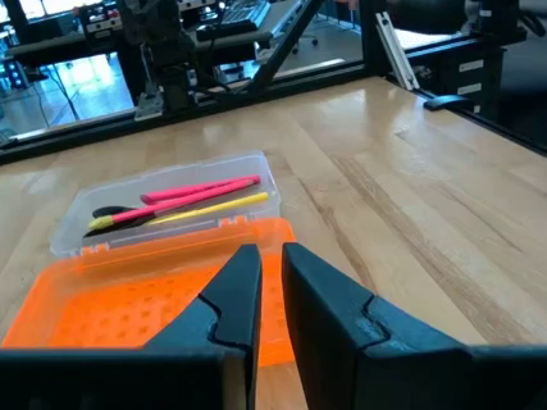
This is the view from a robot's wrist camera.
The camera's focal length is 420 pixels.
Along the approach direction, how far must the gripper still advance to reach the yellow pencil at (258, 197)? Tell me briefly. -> Looks like 0.316 m.
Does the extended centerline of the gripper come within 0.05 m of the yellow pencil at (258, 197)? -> No
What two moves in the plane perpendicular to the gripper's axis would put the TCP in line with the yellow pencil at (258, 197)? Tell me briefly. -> Move 0.020 m right and 0.110 m down.
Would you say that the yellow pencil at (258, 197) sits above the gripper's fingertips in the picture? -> Yes.
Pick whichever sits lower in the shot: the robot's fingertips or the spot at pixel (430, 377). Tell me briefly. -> The spot at pixel (430, 377) is lower in the shot.
